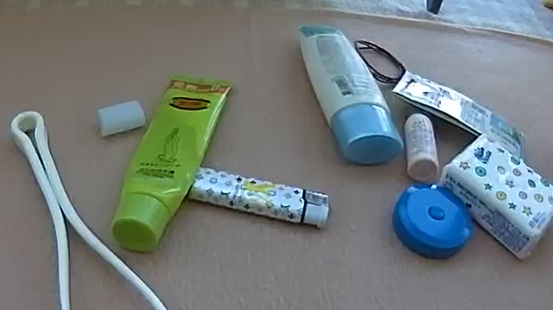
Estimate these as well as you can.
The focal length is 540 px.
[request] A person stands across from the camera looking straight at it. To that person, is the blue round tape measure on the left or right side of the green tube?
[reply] Left.
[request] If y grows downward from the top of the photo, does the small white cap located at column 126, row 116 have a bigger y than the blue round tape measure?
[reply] No.
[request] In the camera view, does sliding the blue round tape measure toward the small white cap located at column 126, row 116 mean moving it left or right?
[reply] Left.
